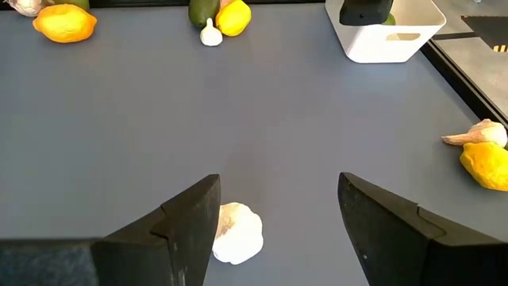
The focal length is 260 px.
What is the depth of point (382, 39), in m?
0.420
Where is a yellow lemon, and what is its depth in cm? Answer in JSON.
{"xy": [484, 157], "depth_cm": 32.3}
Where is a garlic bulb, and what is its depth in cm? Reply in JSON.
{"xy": [239, 235], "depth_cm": 24.2}
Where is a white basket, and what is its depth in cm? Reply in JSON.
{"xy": [375, 43], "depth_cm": 42.8}
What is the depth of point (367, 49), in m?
0.439
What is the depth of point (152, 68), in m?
0.398
